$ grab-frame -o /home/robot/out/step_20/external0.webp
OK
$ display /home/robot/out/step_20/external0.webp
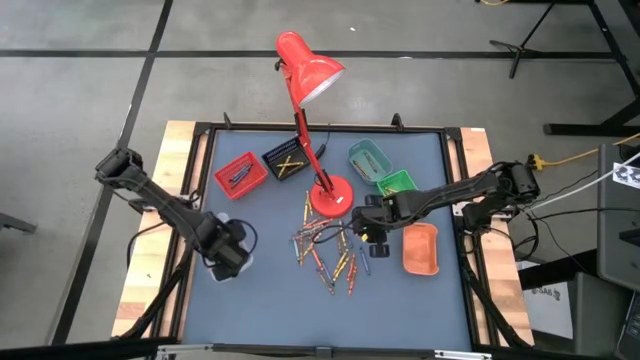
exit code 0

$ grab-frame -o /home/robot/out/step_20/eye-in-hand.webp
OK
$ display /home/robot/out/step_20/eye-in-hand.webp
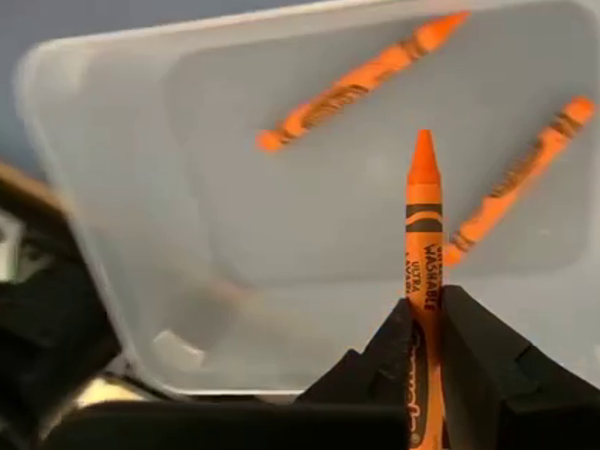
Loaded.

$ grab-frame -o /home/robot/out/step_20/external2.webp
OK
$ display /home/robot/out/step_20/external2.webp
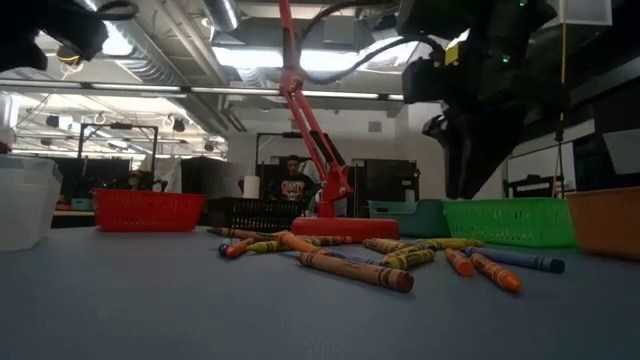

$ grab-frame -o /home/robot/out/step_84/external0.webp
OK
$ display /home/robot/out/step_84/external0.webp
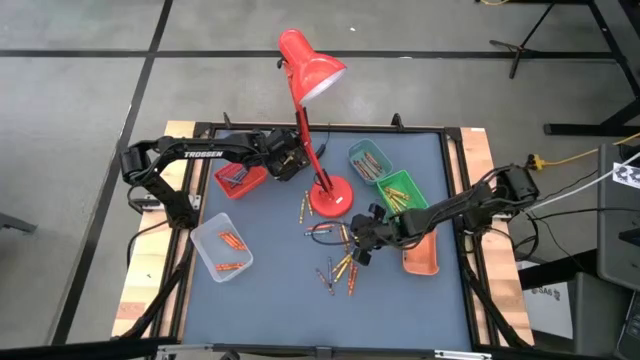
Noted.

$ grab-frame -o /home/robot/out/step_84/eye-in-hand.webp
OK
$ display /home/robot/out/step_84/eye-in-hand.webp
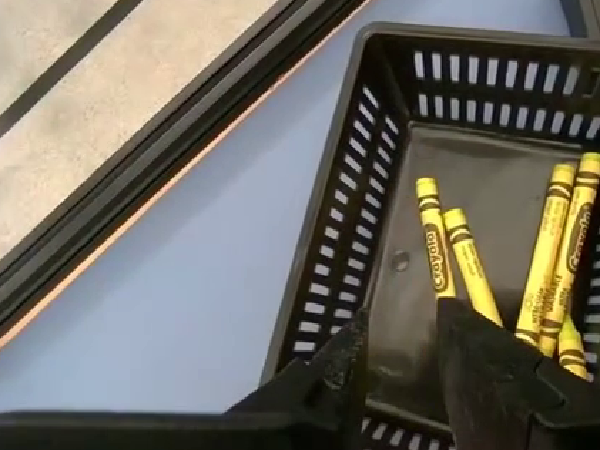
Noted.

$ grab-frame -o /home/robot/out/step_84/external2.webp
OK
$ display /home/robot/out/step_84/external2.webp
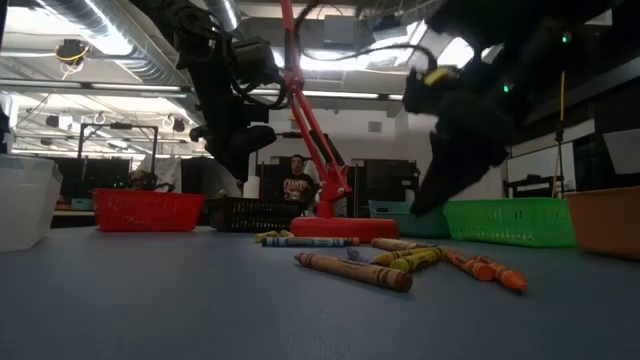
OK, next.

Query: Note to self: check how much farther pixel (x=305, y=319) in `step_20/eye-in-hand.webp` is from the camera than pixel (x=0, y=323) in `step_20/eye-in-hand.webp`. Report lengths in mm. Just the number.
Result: 34
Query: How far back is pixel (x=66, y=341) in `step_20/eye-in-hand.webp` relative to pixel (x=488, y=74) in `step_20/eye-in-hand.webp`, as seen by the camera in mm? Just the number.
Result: 37
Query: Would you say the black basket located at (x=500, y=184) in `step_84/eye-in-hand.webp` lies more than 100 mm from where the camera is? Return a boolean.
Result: true
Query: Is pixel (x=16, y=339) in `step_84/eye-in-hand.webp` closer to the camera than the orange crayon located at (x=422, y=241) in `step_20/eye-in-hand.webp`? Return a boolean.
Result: false
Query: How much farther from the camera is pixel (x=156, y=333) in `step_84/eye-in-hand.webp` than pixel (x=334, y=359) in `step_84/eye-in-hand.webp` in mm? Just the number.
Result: 165
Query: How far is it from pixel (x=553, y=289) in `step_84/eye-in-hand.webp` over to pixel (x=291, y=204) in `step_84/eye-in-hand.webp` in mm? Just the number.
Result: 120
